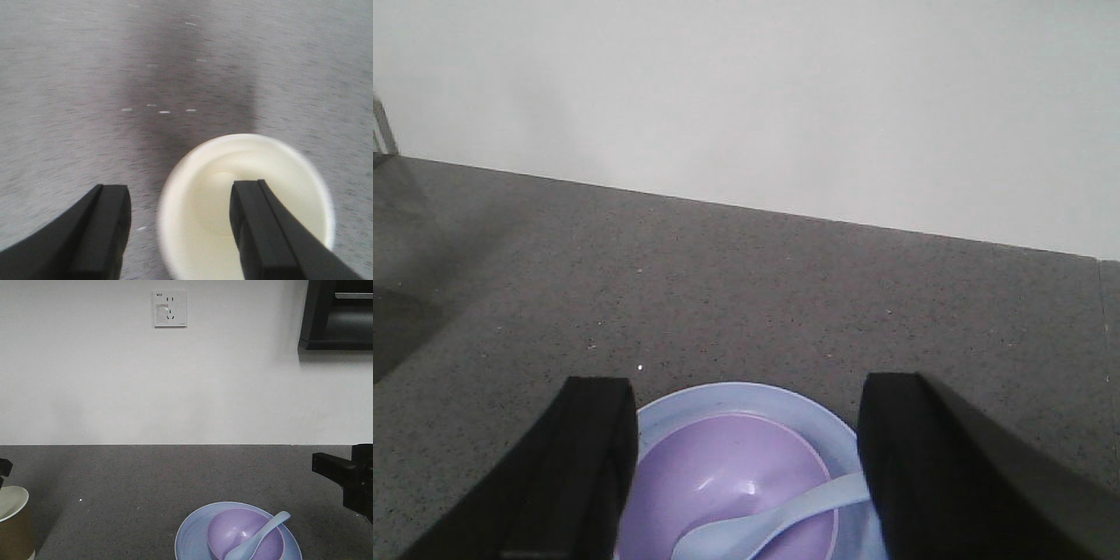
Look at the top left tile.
From where the picture was taken, pixel x=122, y=157 is about 11.5 in away.
From where the picture was taken, the cup at x=204, y=207 is about 10.4 in away.
From where the picture was taken, pixel x=86, y=136 is about 11.8 in away.
From where the picture was taken, pixel x=213, y=101 is about 11.8 in away.
From where the picture was taken, pixel x=325, y=146 is about 11.1 in away.
From where the picture was taken, pixel x=39, y=176 is about 11.5 in away.
Of the two, pixel x=107, y=151 and pixel x=280, y=259, the farther is pixel x=107, y=151.
